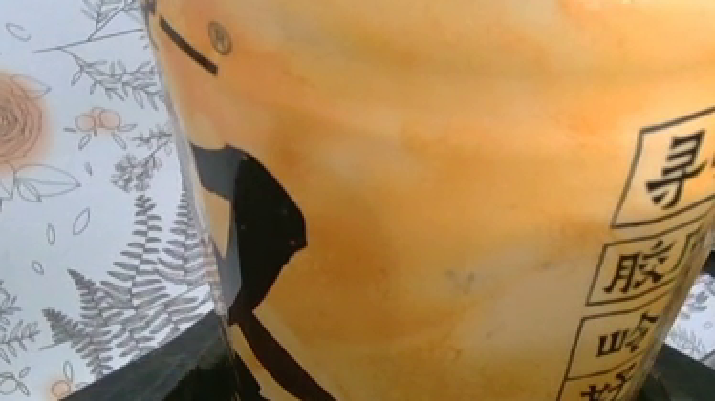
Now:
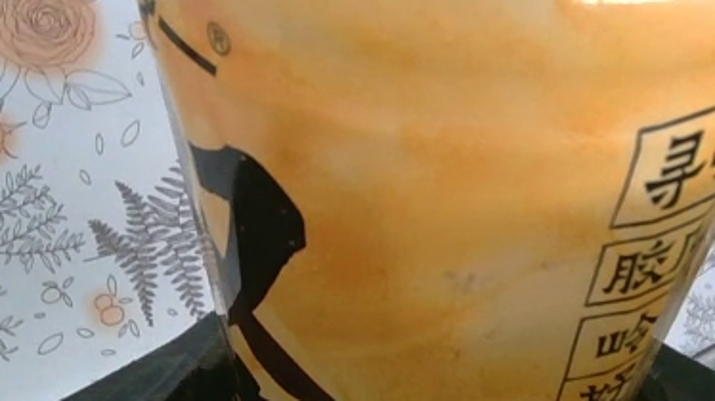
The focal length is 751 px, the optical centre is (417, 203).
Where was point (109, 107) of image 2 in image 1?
[59, 198]
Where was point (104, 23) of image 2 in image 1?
[51, 118]
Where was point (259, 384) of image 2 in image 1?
on the gripper
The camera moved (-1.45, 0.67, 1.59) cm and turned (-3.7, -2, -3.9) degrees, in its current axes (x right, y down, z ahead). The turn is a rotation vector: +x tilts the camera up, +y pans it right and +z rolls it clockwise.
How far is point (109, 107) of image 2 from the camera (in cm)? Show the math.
Same point in image 1: (59, 198)
Lens distortion: small
With the camera's turn undone = (59, 198) rotated by (3.7, 2, 3.9) degrees = (92, 127)
Disparity in y = 127 − 107 = 20 px
Pixels from centre = 127 − 203 = -76 px
Depth = (focal length × move down − pixels from centre × move ahead) / disparity = (751 × 0.67 − (-76) × 1.59) / 20 = (503.17 − (-120.84)) / 20 = 624.01 / 20 = 31.2 cm
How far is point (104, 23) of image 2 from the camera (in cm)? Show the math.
Same point in image 1: (51, 118)
Lens distortion: small
With the camera's turn undone = (51, 118) rotated by (3.7, 2, 3.9) degrees = (87, 46)
Disparity in y = 46 − 23 = 23 px
Pixels from centre = 46 − 203 = -157 px
Depth = (focal length × move down − pixels from centre × move ahead) / disparity = (751 × 0.67 − (-157) × 1.59) / 23 = (503.17 − (-249.63)) / 23 = 752.8 / 23 = 32.7 cm
